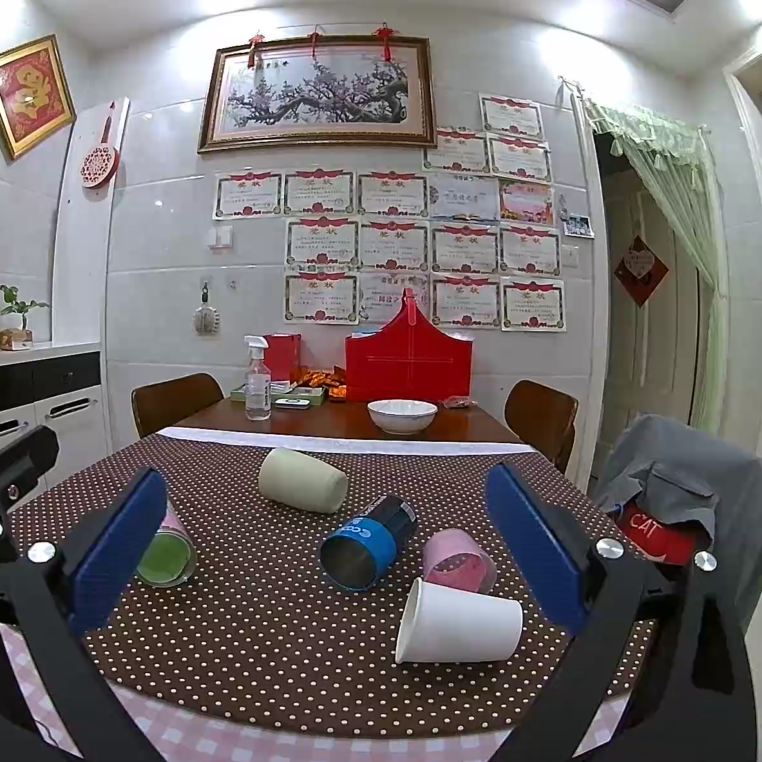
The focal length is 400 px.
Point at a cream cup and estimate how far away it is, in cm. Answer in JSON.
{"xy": [303, 478], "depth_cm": 50.5}
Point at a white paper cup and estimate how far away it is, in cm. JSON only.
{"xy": [457, 623], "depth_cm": 22.5}
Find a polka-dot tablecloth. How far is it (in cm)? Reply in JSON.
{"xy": [261, 633], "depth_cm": 27.8}
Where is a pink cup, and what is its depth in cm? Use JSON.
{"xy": [457, 559], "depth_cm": 32.3}
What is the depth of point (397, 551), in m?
0.370
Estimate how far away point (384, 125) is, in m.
1.379
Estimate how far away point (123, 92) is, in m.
1.487
